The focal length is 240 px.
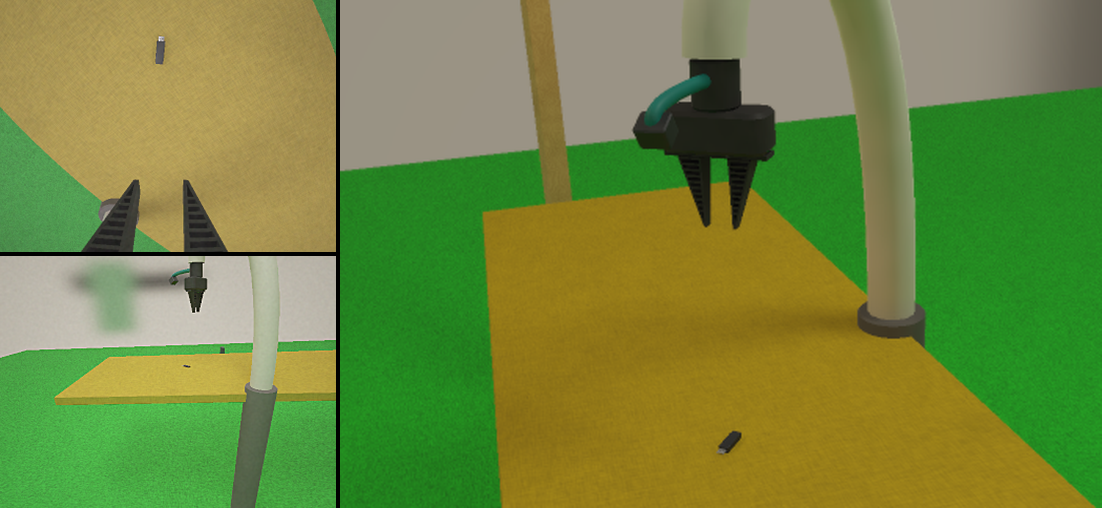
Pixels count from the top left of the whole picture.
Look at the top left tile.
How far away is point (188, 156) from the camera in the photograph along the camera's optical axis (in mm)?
424

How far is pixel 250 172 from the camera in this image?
0.441 m

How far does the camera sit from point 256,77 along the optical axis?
1.148ft

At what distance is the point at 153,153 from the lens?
42.4 cm

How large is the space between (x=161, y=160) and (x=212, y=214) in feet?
0.620

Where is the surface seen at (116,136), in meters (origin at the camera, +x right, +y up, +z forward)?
(-0.089, -0.017, 0.408)

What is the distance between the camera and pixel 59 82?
36.1cm

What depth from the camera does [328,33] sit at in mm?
953

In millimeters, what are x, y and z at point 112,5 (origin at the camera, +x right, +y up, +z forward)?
(-79, 169, 304)

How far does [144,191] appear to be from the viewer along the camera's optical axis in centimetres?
47.0

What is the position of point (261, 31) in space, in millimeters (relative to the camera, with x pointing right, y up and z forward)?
(134, 140, 315)

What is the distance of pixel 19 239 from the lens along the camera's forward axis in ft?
6.177

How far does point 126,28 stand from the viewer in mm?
320
